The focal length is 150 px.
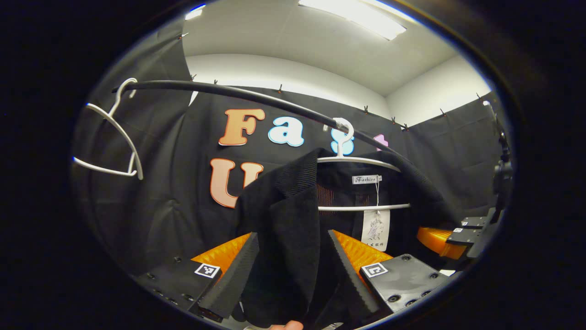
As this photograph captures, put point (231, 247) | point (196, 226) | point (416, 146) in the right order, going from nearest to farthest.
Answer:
point (231, 247) < point (196, 226) < point (416, 146)

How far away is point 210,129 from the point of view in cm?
89.1

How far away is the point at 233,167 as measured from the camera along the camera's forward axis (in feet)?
2.774

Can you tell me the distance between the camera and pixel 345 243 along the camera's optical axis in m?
0.113

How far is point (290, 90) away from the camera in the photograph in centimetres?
112.5

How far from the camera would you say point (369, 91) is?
6.434 ft

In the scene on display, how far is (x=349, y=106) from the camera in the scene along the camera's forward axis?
1.114 metres

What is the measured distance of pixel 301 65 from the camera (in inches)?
64.96

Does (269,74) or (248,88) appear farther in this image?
(269,74)

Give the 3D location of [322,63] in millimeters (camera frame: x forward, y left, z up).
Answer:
(1636, -468, 1754)

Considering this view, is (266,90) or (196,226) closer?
(196,226)

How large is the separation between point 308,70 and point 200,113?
1.649 m

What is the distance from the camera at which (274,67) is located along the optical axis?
60.10 inches

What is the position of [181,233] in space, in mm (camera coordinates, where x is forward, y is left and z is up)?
(657, 720, -500)

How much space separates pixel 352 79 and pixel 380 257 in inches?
104.89

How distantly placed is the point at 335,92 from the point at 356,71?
2.330 feet

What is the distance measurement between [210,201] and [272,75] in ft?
5.658
